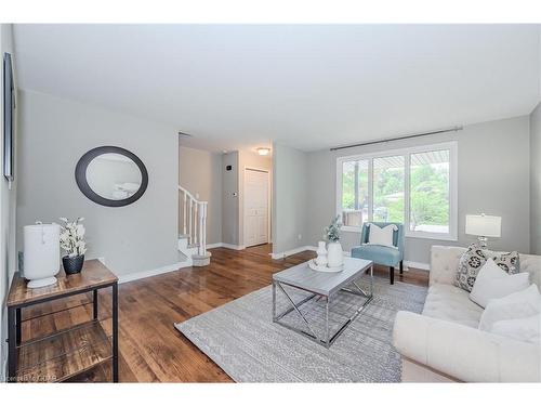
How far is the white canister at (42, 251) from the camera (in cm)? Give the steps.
Opposite edges: (42, 223), (42, 287)
Physical size ≈ 37.9 cm
Size in pixels = 287 - 223 = 64 px
Focal length ≈ 220 px
Depth = focal length * physical size / size in pixels = 220 * 37.9 / 64 = 130.3 cm
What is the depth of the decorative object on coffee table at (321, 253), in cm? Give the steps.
Opposite edges: (321, 241), (321, 266)
Physical size ≈ 27.0 cm
Size in pixels = 266 - 241 = 25 px
Depth = focal length * physical size / size in pixels = 220 * 27.0 / 25 = 237.6 cm
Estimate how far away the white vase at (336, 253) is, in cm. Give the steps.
Opposite edges: (335, 241), (335, 267)
Physical size ≈ 27.0 cm
Size in pixels = 267 - 241 = 26 px
Depth = focal length * physical size / size in pixels = 220 * 27.0 / 26 = 228.5 cm
